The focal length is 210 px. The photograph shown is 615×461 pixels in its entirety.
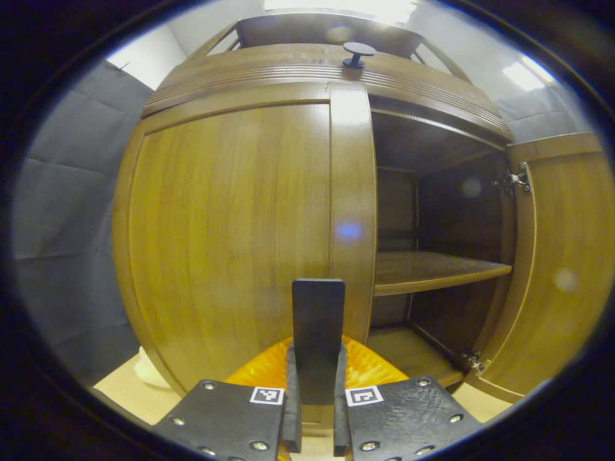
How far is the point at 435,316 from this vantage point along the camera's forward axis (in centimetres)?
42.7

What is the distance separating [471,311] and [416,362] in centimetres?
19.0

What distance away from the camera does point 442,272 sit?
0.804ft

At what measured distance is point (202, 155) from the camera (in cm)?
15.9

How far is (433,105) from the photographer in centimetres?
19.1

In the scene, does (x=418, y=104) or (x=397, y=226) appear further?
(x=397, y=226)

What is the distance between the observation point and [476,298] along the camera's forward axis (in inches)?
11.83

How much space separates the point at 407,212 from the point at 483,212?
254mm

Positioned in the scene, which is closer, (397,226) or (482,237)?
(482,237)

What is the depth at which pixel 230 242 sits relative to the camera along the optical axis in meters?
0.16

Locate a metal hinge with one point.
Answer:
[512,180]

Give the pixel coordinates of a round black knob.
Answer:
[357, 50]

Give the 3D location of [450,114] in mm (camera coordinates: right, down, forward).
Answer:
(204, -190, 194)

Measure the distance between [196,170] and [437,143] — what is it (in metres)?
0.36

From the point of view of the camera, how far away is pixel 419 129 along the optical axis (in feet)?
0.77

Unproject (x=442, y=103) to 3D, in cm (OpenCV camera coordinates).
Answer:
(19.5, -21.2, 19.2)

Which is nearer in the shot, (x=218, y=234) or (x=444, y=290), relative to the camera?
(x=218, y=234)

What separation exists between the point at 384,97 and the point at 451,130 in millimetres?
116

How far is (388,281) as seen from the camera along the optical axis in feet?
0.74
